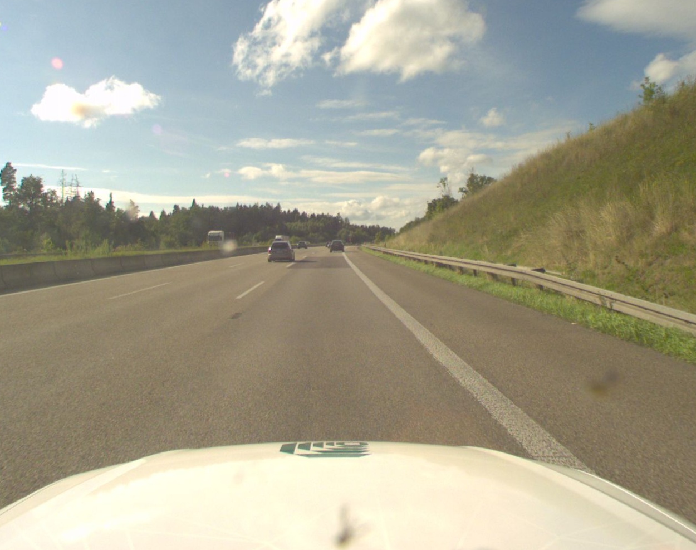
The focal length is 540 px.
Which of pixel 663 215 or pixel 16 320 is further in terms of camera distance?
pixel 663 215

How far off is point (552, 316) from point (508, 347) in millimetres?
3521

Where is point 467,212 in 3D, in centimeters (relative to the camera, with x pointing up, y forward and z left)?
(528, 4625, -991)

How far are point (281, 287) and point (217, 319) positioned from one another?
7.33 meters

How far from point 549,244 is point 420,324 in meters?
12.2

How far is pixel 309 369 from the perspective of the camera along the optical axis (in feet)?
21.3

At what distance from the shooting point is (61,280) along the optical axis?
2122 centimetres

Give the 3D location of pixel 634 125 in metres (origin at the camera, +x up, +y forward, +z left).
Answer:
(8.28, 30.50, -15.73)

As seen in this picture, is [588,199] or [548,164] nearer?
[588,199]

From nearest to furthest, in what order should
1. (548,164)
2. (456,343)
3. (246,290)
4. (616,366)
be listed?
(616,366) < (456,343) < (246,290) < (548,164)

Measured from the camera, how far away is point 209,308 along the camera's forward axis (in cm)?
1243

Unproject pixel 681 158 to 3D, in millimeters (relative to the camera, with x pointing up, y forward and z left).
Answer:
(4314, 20652, -12325)

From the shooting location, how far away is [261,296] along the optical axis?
594 inches

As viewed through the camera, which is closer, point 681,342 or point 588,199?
point 681,342

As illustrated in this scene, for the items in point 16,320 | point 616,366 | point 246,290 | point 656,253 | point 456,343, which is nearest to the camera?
point 616,366

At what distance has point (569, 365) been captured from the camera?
6742mm

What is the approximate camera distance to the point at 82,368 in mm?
6467

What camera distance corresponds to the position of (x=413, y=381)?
236 inches

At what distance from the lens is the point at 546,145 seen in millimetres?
40471

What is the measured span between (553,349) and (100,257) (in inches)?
934

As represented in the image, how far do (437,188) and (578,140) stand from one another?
93.8 feet

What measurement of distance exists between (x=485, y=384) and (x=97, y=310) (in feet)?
31.2

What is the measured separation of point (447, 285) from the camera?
1815cm
